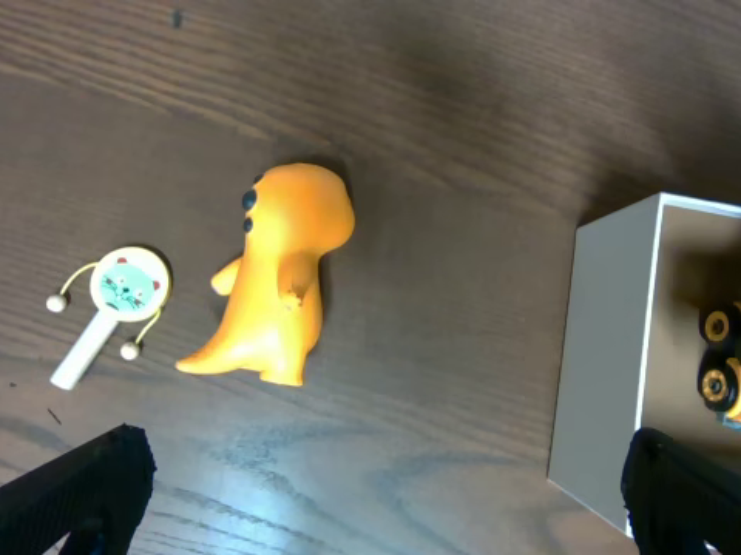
If this image had been mistakenly mirrored left-to-right, on which side of the orange toy at (300, 222) would the small white rattle toy at (131, 276) appear, right or left? Right.
Putting the small white rattle toy at (131, 276) into the spot the orange toy at (300, 222) currently occupies means moving it which way in the image, left or right? Right.
